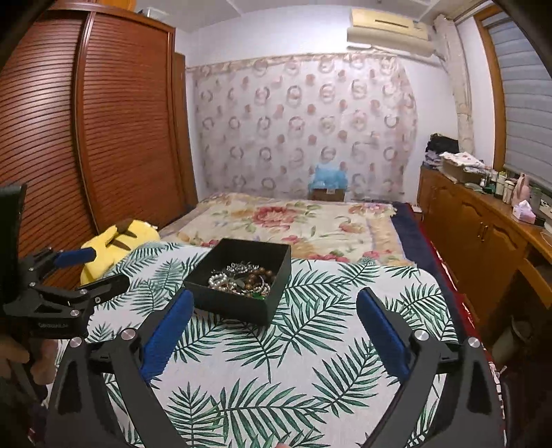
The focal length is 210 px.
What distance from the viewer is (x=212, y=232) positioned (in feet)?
3.650

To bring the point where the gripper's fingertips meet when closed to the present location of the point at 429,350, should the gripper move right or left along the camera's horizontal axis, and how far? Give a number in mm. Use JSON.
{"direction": "right", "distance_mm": 55}

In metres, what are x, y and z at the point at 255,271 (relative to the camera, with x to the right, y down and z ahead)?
(-0.031, 0.062, 0.333)

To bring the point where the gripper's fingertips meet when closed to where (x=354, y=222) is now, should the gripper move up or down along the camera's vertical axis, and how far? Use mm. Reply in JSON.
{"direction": "up", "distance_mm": 92}

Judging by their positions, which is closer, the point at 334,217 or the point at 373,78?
the point at 334,217

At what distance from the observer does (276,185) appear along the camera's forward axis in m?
2.214

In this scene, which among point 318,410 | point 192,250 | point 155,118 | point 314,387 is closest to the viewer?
point 318,410

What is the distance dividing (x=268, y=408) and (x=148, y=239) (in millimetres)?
751

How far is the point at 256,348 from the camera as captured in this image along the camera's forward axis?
0.238 meters

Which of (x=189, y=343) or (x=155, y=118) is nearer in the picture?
(x=189, y=343)

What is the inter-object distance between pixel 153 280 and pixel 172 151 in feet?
3.807

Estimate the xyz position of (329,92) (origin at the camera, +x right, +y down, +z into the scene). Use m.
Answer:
(0.513, -1.331, 1.662)

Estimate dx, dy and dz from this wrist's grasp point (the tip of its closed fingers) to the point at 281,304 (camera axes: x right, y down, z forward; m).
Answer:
(0.007, 0.071, 0.175)

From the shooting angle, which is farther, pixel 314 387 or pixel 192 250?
pixel 192 250

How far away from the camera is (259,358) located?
225mm

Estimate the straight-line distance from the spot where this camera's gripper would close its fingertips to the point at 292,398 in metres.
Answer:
0.149

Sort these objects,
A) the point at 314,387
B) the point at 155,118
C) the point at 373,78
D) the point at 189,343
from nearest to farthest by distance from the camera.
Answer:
the point at 314,387
the point at 189,343
the point at 155,118
the point at 373,78

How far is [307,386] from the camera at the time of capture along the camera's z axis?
187 mm

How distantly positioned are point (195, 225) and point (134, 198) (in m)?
0.387

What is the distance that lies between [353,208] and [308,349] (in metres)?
1.211

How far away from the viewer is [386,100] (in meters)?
1.530

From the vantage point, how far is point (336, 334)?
247mm

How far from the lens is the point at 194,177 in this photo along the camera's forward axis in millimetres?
2313

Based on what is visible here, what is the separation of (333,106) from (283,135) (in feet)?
1.929

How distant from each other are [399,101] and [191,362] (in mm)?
2311

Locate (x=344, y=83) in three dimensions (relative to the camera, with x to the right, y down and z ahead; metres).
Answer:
(0.658, -1.410, 1.576)

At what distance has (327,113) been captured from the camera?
177.1cm
